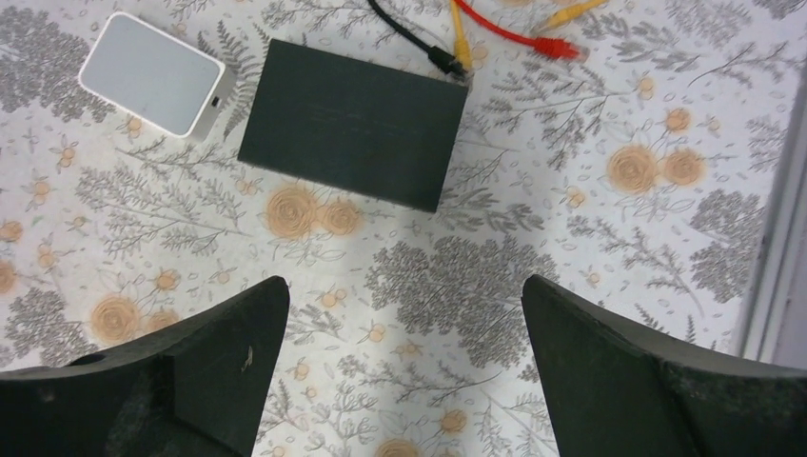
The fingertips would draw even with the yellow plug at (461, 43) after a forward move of 24.7 cm.
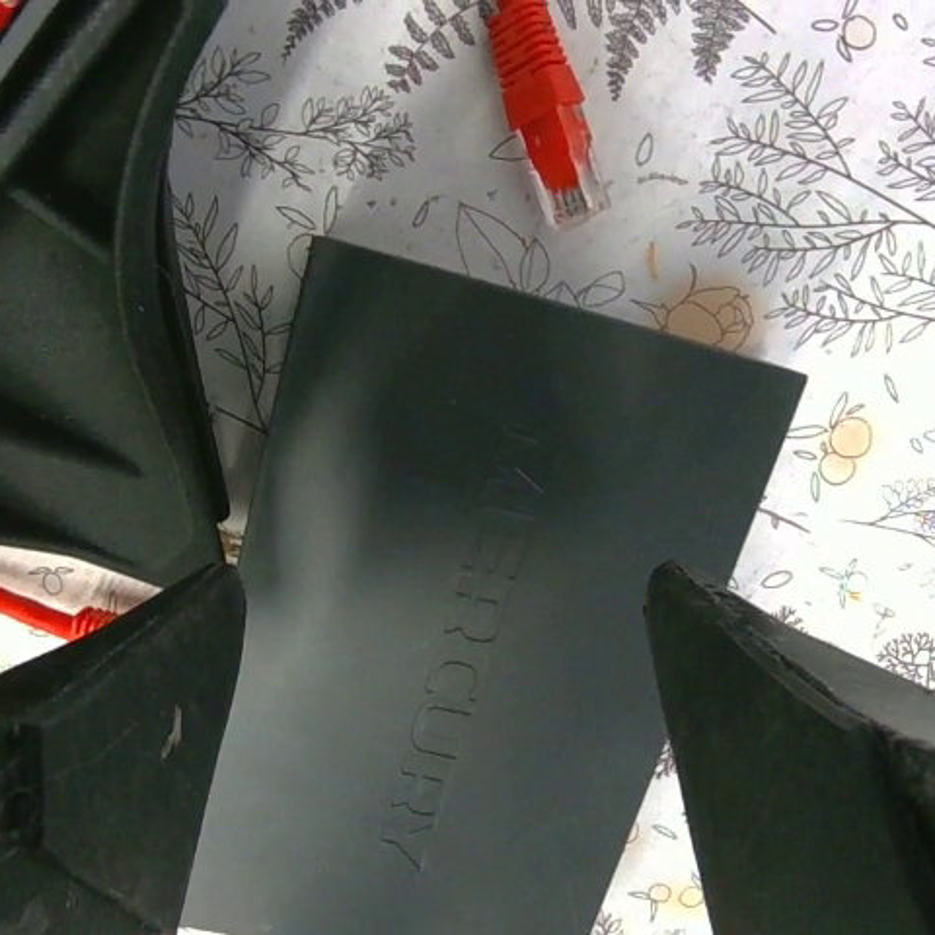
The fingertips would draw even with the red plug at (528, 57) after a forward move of 8.4 cm.
